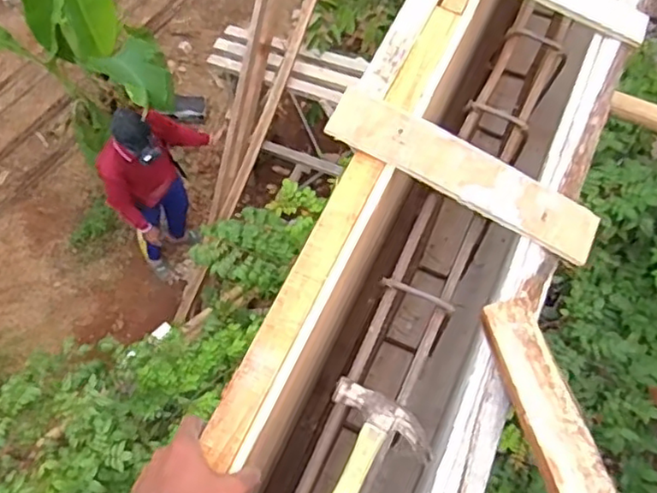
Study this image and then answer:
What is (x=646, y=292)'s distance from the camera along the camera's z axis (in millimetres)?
1997

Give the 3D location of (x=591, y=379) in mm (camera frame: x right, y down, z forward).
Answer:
(726, 368, 1807)

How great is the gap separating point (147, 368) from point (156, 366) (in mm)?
29

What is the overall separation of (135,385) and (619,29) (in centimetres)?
170.1

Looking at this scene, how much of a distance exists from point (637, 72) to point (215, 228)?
1550mm

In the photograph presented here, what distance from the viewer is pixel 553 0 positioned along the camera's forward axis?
903 millimetres

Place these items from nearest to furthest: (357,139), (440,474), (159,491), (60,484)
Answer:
(159,491) < (440,474) < (357,139) < (60,484)

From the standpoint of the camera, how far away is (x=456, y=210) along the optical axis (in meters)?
1.05

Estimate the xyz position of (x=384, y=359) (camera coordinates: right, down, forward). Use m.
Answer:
(0.085, 0.171, 0.974)

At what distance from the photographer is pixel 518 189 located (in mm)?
774

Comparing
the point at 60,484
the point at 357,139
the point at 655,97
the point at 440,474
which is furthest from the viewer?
the point at 655,97

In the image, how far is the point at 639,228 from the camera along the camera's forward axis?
1925 millimetres

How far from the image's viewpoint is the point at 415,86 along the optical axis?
2.628ft

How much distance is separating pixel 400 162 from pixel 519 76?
52.6 cm

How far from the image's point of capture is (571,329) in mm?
1803

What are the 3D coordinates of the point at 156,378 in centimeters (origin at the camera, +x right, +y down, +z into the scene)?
(-55.5, 42.5, 202.4)

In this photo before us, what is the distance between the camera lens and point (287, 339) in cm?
67.2

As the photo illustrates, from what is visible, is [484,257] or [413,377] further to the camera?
[484,257]

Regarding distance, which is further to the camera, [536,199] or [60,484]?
[60,484]

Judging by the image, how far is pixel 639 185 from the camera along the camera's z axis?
184.7cm

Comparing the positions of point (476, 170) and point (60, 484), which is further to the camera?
point (60, 484)

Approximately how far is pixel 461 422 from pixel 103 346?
1.76 meters

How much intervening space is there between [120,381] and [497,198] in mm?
1640
